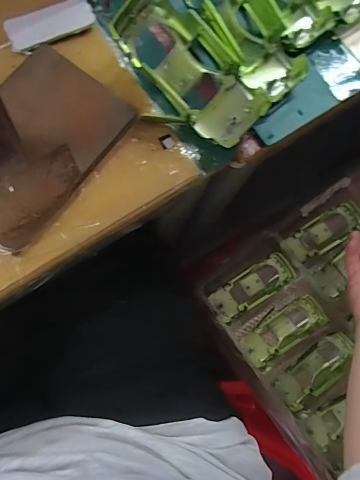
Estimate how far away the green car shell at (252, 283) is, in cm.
57.2
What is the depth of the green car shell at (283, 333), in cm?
56.1
